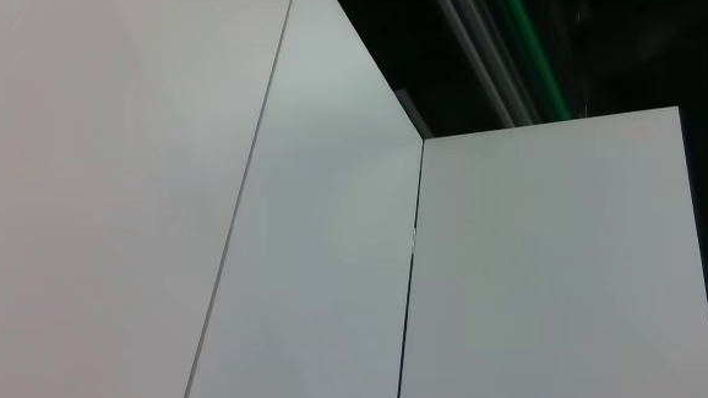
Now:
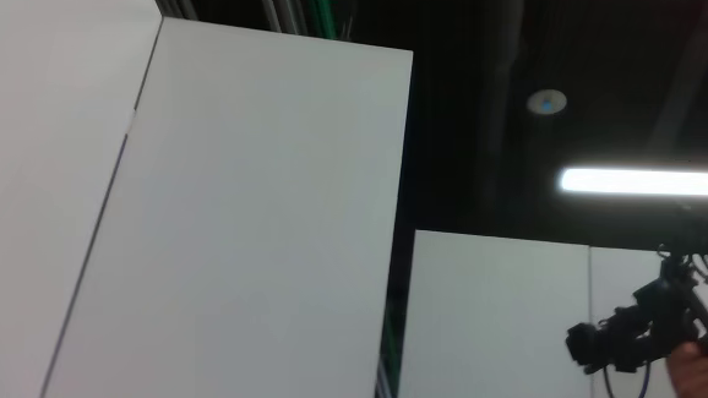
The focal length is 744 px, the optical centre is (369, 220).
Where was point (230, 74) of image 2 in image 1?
[494, 174]
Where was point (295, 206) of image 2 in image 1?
[590, 286]
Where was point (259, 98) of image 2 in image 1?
[526, 190]
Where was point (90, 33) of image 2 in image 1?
[368, 165]
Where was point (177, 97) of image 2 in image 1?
[449, 207]
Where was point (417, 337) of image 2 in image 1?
out of view
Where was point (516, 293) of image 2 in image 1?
out of view
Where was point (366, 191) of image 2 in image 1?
[664, 256]
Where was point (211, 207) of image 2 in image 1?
[504, 303]
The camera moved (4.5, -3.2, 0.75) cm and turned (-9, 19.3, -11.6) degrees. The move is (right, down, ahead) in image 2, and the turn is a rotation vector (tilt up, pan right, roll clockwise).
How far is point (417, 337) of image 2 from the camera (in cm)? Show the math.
Same point in image 1: out of view, so can't triangulate
Depth by eye ≈ 143.9 cm
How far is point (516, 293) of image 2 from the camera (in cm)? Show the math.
Same point in image 1: out of view, so can't triangulate
Depth by eye ≈ 147.9 cm
